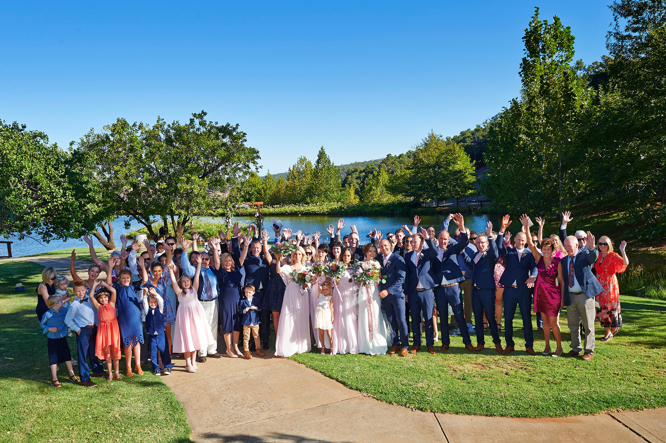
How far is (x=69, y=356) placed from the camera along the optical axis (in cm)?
622

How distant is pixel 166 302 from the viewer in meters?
6.90

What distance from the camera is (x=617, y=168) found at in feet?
56.7

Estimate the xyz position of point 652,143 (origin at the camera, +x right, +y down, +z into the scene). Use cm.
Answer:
(1233, -300, 1593)

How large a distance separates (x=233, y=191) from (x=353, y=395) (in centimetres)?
1615

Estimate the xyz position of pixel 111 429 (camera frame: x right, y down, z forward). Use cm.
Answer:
(-263, 246, 489)

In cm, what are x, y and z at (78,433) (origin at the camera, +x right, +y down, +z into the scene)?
(-297, 247, 480)

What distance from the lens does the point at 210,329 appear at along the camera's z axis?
289 inches

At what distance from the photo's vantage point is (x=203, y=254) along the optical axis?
7.46 m

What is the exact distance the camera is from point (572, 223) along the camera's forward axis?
2031cm

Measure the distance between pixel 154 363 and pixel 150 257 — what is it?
7.40 ft

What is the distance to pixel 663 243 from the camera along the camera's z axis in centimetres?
1700

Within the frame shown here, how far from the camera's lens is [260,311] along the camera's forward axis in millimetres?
7680

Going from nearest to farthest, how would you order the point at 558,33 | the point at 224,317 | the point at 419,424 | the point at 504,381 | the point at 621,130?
1. the point at 419,424
2. the point at 504,381
3. the point at 224,317
4. the point at 621,130
5. the point at 558,33

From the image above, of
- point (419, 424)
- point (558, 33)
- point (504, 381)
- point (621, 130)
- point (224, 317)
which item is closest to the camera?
point (419, 424)

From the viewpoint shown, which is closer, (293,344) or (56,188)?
(293,344)

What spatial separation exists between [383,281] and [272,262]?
2.09 metres

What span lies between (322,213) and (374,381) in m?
53.3

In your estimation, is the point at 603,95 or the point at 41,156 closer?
the point at 41,156

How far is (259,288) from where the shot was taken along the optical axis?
25.2ft

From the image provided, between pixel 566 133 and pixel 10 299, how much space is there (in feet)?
73.5

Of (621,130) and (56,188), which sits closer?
(56,188)

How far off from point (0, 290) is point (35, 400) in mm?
10816
